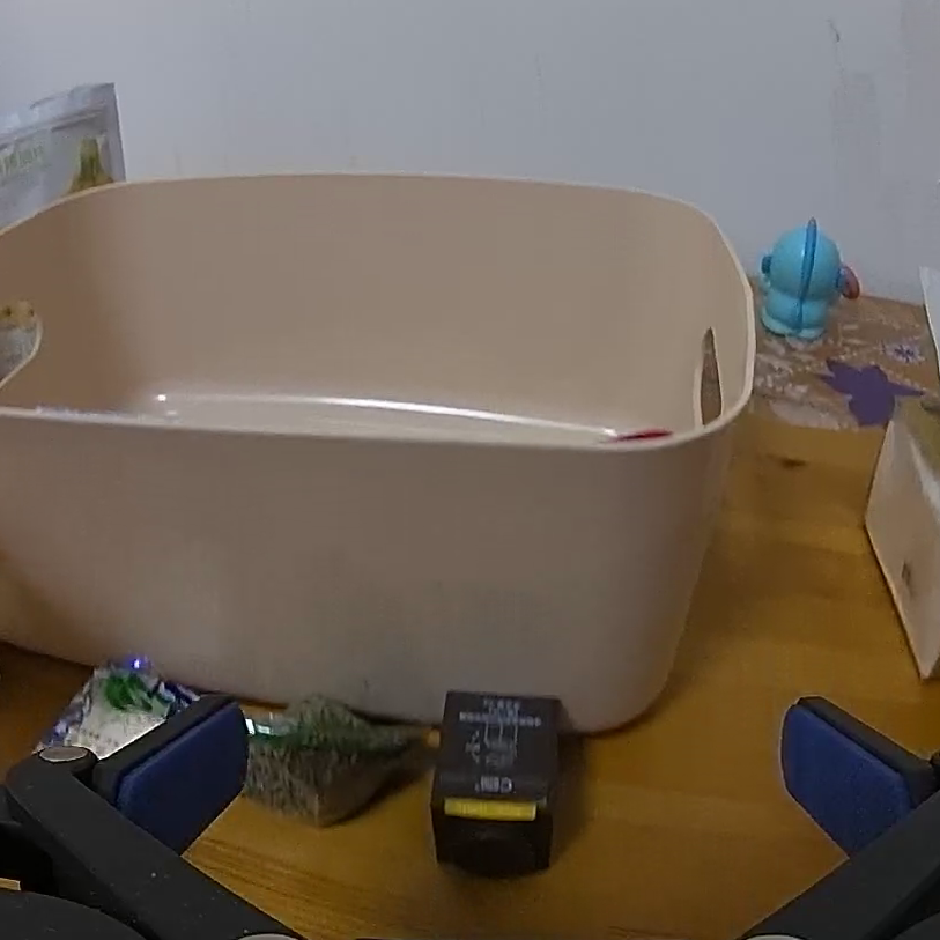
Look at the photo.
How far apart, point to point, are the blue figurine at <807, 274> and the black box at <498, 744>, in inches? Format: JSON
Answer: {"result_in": 14}
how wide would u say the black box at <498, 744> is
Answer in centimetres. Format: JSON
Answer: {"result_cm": 3}
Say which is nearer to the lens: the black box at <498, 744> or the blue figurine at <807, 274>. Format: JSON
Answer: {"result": "black box"}
